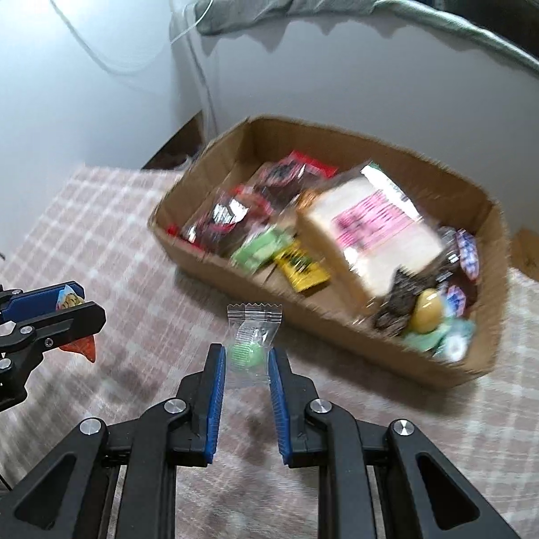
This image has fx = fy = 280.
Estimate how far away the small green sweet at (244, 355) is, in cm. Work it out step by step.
Actual size ≈ 1.6 cm
Edge pixels: (228, 355), (264, 355)
Size in pixels = 264 - 228 = 36 px
Distance = focal length · actual size / size in pixels = 280 · 1.6 / 36 = 12.4 cm
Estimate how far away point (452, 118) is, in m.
0.379
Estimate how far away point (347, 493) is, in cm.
4.5
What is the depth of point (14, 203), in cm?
32.0
